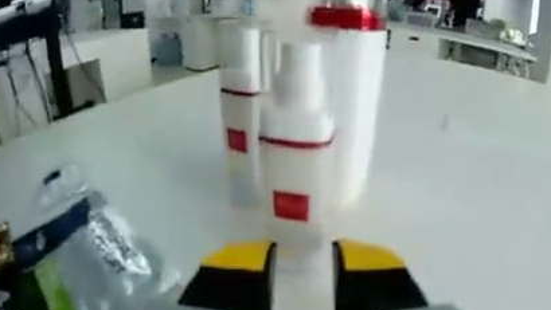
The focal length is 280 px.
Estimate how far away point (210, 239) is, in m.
0.150
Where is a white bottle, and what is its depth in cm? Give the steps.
Location: (297, 124)
Edges: (261, 150), (331, 150)
Size in pixels = 331 - 261 = 70 px
Physical size ≈ 2.6 cm
Depth = focal length × physical size / size in pixels = 280 × 2.6 / 70 = 10.4 cm
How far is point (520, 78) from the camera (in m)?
0.655
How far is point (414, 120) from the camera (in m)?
0.331
